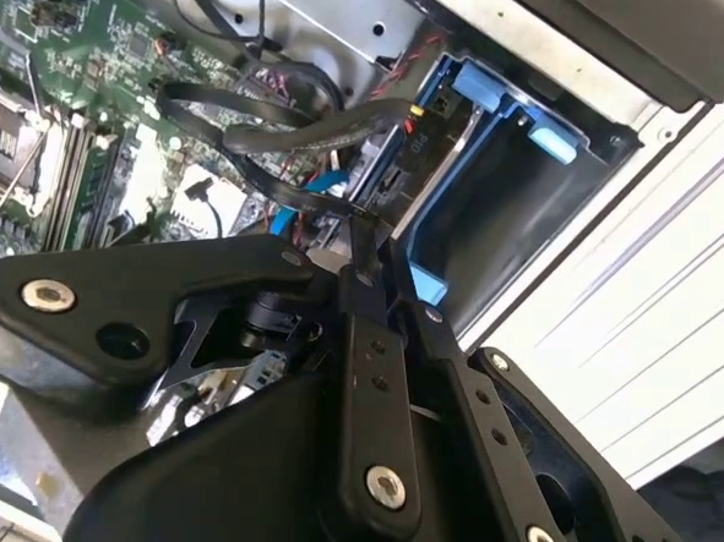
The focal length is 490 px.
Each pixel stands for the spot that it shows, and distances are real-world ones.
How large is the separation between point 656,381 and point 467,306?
0.246 m

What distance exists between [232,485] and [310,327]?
5.1 centimetres

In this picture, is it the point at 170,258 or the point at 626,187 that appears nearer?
the point at 170,258

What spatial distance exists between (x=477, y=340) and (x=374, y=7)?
0.145m

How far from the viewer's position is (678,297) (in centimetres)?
33.6

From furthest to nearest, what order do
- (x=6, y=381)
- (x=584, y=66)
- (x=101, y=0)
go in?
(x=101, y=0)
(x=584, y=66)
(x=6, y=381)

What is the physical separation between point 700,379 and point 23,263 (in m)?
0.429

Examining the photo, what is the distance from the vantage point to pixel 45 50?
32.0cm

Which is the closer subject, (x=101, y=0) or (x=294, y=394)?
(x=294, y=394)

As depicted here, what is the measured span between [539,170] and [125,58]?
269 millimetres

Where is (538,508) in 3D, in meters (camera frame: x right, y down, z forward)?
(0.027, 0.036, 0.073)

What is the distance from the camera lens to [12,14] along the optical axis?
312mm

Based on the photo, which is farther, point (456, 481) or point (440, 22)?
point (440, 22)

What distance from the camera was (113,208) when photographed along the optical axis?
14.43 inches

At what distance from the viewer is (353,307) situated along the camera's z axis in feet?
0.347

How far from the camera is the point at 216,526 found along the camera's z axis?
58 millimetres

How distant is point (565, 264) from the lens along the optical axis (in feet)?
1.125

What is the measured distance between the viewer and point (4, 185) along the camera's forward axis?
1.227 feet

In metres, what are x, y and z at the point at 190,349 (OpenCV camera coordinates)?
(-0.033, 0.015, 0.093)

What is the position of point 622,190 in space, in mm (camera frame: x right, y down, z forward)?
(82, -26, 153)

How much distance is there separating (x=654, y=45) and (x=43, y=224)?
16.55 inches

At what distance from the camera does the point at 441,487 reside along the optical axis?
7.9 centimetres

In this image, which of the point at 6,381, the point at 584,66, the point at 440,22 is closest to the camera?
the point at 6,381
